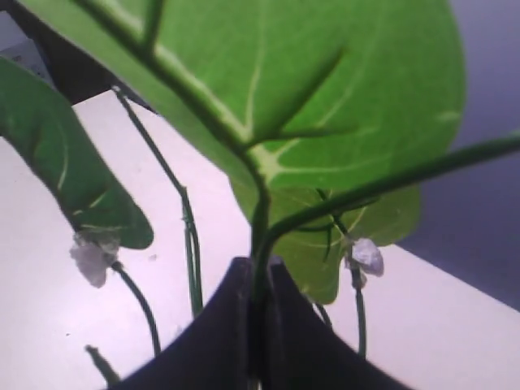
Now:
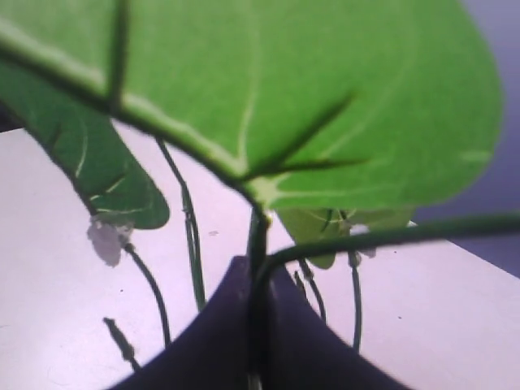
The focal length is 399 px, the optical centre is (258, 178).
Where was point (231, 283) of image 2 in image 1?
on the gripper
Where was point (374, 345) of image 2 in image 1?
hidden
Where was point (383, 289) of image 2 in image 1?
hidden
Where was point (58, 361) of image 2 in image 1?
out of view
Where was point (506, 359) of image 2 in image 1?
[398, 371]
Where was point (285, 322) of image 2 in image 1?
on the gripper
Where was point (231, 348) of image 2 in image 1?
on the gripper
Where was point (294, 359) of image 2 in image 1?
on the gripper
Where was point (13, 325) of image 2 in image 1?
out of view
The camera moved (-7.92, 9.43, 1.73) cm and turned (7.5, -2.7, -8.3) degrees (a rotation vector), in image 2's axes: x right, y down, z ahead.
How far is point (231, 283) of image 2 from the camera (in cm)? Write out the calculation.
In image 1: it moves with the camera, so can't triangulate
Depth ≈ 9.7 cm
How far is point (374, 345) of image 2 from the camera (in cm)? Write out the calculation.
In image 1: hidden, so can't triangulate
Depth ≈ 31.5 cm
